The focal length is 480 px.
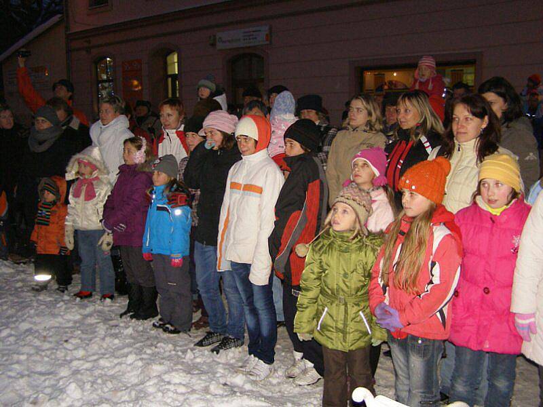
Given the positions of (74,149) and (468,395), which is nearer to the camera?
(468,395)

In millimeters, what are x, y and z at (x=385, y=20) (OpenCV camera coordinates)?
(2364, -3780, 9953)

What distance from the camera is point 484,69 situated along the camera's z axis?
8.88m

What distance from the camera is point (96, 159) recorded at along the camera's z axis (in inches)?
233

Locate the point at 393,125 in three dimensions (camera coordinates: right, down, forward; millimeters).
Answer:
(1658, -1058, 6555)

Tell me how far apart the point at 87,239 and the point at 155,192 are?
152 centimetres

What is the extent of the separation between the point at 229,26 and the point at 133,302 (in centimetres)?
954

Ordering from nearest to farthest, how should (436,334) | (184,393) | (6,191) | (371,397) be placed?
(371,397)
(436,334)
(184,393)
(6,191)

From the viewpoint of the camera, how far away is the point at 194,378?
3934 millimetres

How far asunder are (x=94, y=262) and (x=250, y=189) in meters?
2.92

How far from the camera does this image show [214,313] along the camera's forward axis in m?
4.72

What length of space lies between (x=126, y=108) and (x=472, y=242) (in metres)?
7.16

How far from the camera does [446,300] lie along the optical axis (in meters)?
2.93

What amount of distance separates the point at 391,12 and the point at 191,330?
785cm

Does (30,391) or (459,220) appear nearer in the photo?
(459,220)

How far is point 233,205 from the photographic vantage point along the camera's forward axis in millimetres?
4172

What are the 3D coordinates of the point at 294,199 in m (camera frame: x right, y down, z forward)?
(0.18, -0.03, 3.76)

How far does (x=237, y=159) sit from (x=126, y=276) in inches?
81.7

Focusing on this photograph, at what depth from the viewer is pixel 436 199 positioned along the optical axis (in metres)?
3.04

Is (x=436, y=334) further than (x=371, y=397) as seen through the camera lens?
Yes

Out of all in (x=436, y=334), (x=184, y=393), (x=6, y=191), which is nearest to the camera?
(x=436, y=334)

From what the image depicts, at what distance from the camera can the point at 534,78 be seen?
7590 mm

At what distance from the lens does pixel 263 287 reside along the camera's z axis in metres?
4.01
